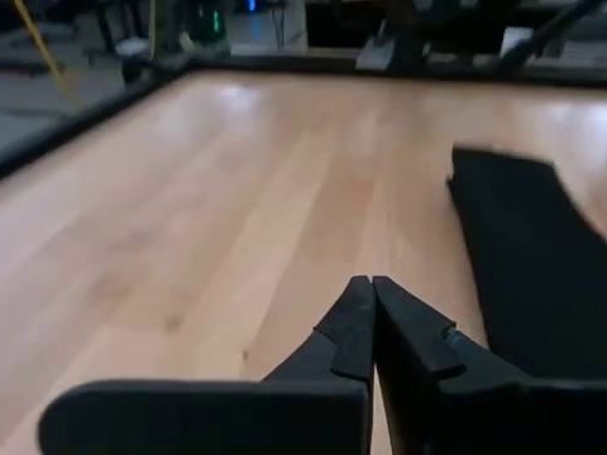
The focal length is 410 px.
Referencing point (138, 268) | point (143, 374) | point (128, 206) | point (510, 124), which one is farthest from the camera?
point (510, 124)

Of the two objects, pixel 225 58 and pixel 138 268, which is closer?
pixel 138 268

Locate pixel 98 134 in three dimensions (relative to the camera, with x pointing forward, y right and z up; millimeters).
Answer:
(522, -251, 114)

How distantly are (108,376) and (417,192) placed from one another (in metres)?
0.280

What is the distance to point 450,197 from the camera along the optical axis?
364mm

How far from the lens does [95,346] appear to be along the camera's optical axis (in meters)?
0.253

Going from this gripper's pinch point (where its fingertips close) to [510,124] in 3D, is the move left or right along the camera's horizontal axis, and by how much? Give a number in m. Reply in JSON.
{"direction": "right", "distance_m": 0.242}

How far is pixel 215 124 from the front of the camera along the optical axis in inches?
21.07

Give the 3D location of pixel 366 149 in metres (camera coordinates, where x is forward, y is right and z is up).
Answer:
(0.451, 0.070, 0.086)

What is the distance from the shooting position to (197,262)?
1.018 ft

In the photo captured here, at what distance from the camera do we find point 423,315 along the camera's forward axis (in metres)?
0.079

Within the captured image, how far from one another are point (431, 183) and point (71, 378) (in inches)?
12.53

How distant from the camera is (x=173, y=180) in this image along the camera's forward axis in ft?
1.361

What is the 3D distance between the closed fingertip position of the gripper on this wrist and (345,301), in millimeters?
23

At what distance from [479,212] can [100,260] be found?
0.299 meters

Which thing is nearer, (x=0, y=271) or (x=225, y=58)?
(x=0, y=271)

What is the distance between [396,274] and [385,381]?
7.96 inches

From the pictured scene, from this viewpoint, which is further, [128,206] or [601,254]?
[128,206]

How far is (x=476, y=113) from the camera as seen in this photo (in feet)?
1.756

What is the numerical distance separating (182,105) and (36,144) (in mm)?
197

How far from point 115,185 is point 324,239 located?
0.224 metres

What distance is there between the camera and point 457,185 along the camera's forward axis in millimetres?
367

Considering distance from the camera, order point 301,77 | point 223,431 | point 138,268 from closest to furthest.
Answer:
point 223,431 < point 138,268 < point 301,77

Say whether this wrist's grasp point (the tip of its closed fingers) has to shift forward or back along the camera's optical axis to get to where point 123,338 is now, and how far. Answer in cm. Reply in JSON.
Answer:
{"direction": "forward", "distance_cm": 14.8}

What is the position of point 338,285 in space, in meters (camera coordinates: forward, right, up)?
(0.283, 0.025, -0.040)

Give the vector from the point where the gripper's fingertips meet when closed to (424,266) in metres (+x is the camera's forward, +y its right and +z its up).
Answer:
(0.184, 0.070, -0.008)

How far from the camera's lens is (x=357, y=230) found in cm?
33.0
